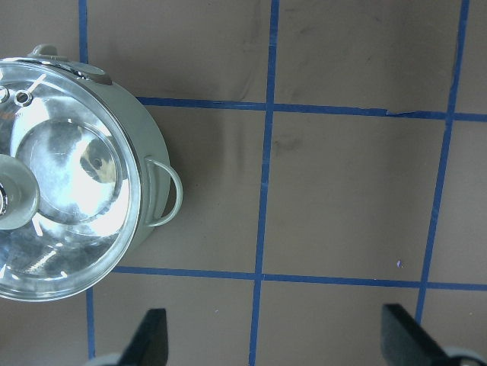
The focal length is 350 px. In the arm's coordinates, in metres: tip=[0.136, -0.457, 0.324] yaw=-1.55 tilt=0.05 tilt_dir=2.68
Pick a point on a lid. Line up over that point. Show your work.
Lid: at (66, 155)
Where the gripper would land: (259, 193)
Error right in the picture ≈ -0.214 m
Error up in the picture ≈ 0.061 m
Picture right, in the arm's axes = (cos(yaw), sin(yaw)) = (cos(-1.55), sin(-1.55)) = (0.021, -1.000)
Picture up, in the arm's axes = (-sin(yaw), cos(yaw)) = (1.000, 0.021)
Move = error right × picture right + error up × picture up = -0.214 × (0.021, -1.000) + 0.061 × (1.000, 0.021) = (0.057, 0.215) m
Target = tip + move = (0.136, -0.457) + (0.057, 0.215) = (0.193, -0.242) m
Distance to move = √(0.057² + 0.215²) = 0.222 m
Lined up to begin with (within 0.02 m)? 0.222 ≥ 0.02, so no
